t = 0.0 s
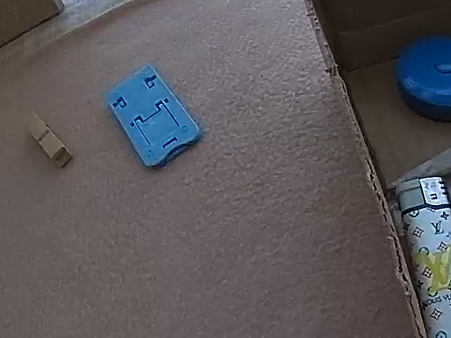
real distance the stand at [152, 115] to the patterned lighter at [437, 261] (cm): 18.0
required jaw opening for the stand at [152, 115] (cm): 3.7
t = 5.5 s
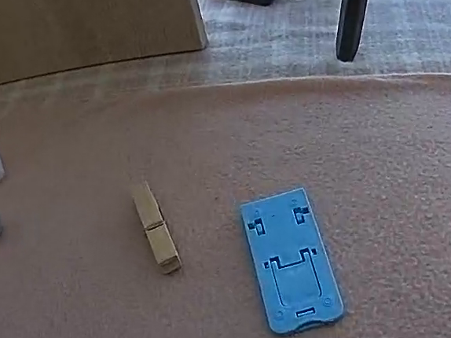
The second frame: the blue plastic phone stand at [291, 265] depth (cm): 23.6
